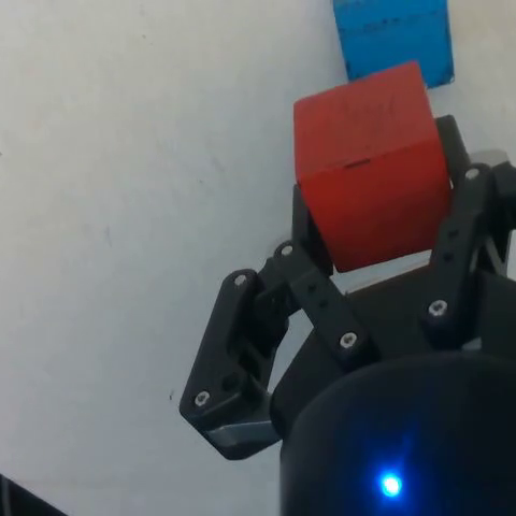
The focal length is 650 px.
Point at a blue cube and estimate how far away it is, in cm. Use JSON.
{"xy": [393, 37], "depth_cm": 29.9}
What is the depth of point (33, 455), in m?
0.62
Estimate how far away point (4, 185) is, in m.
0.42
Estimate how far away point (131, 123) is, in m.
0.39
